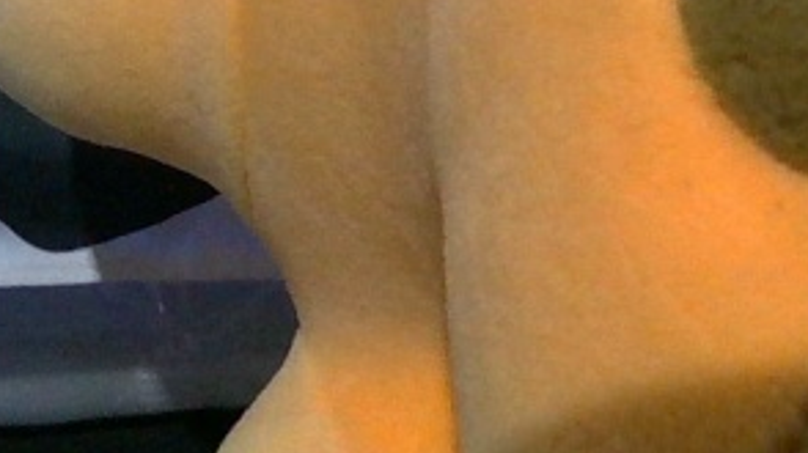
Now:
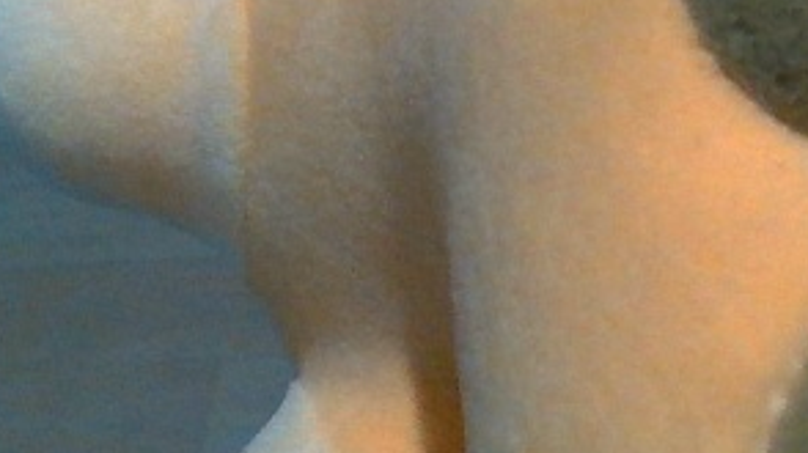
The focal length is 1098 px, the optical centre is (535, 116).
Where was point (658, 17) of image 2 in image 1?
moved
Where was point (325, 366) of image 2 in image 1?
moved
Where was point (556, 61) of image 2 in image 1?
moved
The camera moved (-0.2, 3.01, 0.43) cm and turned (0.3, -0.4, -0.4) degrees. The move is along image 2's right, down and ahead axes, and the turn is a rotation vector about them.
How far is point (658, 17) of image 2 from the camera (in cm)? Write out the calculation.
Same point in image 1: it moved, so can't triangulate
Depth by eye ≈ 6.4 cm
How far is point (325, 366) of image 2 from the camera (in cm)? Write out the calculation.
Same point in image 1: it moved, so can't triangulate
Depth by eye ≈ 11.8 cm
